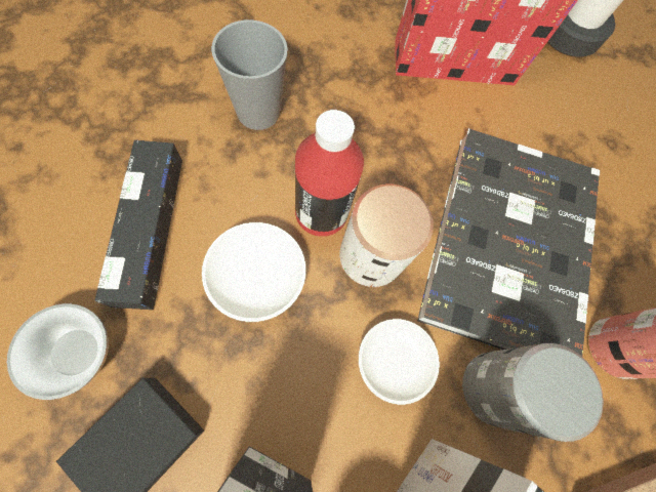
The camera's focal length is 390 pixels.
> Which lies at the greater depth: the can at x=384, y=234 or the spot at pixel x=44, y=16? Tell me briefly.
The spot at pixel x=44, y=16.
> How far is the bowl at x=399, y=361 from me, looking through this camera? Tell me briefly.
Looks like 413 mm.
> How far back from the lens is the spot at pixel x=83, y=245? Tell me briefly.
About 430 mm.
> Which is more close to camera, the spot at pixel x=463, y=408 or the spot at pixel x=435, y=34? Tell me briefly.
The spot at pixel x=463, y=408 is closest.
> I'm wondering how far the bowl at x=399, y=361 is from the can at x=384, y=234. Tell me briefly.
About 151 mm apart.
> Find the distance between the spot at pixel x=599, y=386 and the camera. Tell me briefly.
Somewhere near 315 mm.
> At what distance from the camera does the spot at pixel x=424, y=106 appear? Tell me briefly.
That's 528 mm.
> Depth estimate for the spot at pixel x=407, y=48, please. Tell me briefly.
Roughly 497 mm from the viewpoint.
